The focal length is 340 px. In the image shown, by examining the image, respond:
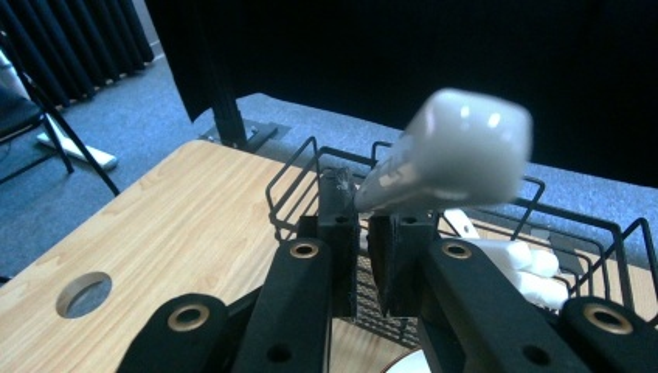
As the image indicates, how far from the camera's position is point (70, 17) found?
1.67m

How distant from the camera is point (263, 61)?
54.00 inches

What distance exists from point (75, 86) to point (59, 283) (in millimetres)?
1921

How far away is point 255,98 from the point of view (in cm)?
180.9

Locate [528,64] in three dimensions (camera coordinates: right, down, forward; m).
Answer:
(0.563, -0.344, 0.938)

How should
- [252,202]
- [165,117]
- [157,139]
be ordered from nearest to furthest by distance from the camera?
[252,202]
[157,139]
[165,117]

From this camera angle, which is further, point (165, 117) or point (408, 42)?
point (165, 117)

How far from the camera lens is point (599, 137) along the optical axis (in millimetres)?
984

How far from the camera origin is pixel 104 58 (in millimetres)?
1867

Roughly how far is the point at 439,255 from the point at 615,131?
3.944 feet

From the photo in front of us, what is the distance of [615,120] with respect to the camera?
93.6cm

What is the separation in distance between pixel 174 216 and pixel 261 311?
0.38 metres

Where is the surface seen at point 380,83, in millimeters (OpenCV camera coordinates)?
(186, -365, 1185)

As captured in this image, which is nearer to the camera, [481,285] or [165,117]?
[481,285]

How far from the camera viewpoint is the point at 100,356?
284mm

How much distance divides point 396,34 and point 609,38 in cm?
54.2

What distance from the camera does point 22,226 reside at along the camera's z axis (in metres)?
1.21
